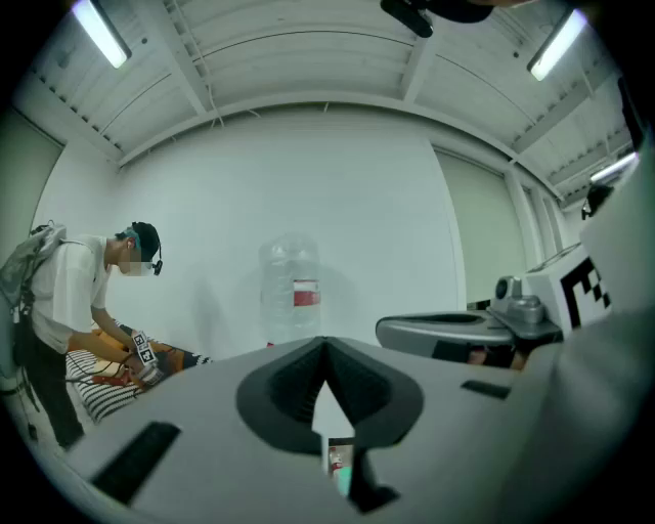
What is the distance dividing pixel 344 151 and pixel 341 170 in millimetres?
122

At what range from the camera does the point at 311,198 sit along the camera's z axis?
2.118 ft

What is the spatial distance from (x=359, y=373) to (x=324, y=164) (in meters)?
0.80

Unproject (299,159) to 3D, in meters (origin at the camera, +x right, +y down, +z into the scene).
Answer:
(-0.136, -0.501, 0.655)

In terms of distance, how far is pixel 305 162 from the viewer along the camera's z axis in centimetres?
65.6

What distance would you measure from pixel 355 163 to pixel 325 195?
0.799 ft

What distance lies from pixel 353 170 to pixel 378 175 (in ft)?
0.41

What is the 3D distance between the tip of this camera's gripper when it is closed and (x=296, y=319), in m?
0.48

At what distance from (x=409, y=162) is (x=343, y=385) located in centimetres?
99.7

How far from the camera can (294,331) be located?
21.39 inches

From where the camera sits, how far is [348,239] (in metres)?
0.65

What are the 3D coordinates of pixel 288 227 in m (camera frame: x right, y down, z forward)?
(-0.167, -0.148, 0.629)

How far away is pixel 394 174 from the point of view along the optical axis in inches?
27.16

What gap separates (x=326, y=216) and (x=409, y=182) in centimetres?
48.5

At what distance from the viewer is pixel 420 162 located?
715 mm

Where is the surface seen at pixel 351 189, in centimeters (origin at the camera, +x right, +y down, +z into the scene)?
(10.9, -33.5, 66.3)

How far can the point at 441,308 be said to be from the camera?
66.8 centimetres

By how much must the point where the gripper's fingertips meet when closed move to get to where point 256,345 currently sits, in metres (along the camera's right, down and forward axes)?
(-0.322, 0.311, 0.487)

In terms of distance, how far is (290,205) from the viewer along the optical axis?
63.8 centimetres

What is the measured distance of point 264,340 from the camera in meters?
0.60
